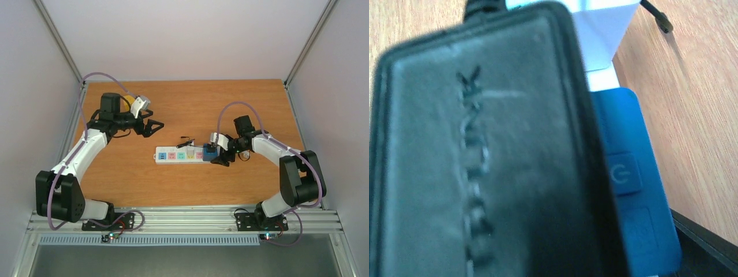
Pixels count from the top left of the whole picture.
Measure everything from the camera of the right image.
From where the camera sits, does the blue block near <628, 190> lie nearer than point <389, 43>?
yes
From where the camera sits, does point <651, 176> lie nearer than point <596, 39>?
yes
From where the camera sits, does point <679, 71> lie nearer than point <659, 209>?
no
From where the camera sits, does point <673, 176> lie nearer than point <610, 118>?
no
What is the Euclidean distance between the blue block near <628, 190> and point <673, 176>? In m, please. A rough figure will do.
About 0.11 meters apart.
